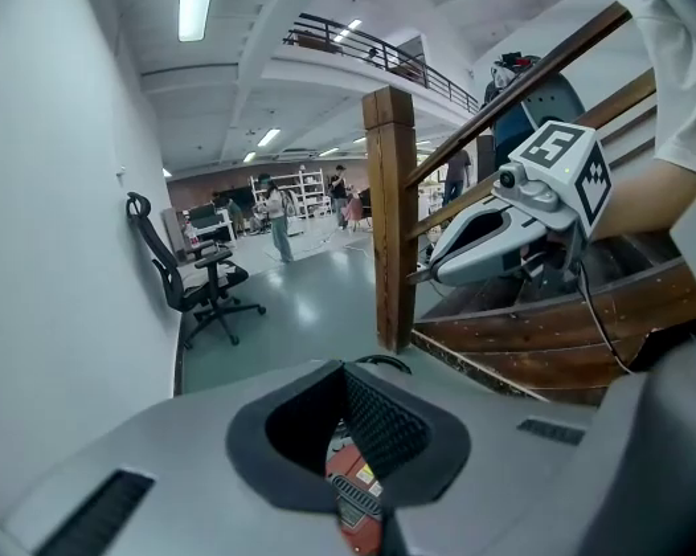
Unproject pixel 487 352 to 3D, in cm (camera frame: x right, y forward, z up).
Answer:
(65.2, 80.5, -35.5)

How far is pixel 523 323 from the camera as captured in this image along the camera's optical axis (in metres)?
0.63

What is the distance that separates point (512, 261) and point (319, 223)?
19.002 ft

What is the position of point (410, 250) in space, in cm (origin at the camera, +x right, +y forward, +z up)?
(28.8, 88.8, 12.3)

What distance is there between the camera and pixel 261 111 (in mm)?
2804

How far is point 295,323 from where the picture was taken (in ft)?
4.91

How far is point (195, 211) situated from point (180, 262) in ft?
9.62

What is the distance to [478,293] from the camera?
1133 millimetres

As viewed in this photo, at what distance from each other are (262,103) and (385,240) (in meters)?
3.65

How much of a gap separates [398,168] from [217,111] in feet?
12.58

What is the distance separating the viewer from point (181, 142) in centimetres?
295.9

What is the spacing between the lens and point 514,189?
153mm

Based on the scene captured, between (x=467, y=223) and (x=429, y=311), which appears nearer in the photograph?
(x=467, y=223)

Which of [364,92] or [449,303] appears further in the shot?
[364,92]

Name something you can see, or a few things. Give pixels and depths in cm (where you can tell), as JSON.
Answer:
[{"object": "vacuum", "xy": [353, 490]}, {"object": "office chair", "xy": [189, 283], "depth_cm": 107.8}]

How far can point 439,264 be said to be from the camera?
0.578ft

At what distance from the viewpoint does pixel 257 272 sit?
9.190ft

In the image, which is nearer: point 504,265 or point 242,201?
point 504,265
